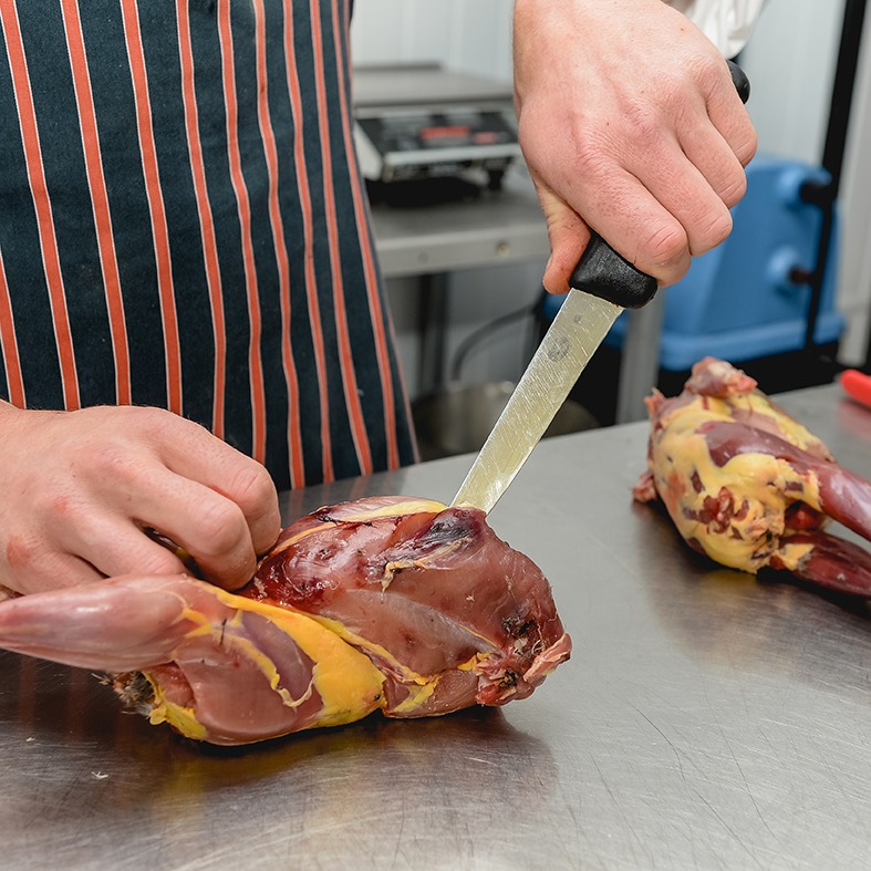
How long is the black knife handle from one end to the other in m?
0.131 m
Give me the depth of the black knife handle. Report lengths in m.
0.843 m
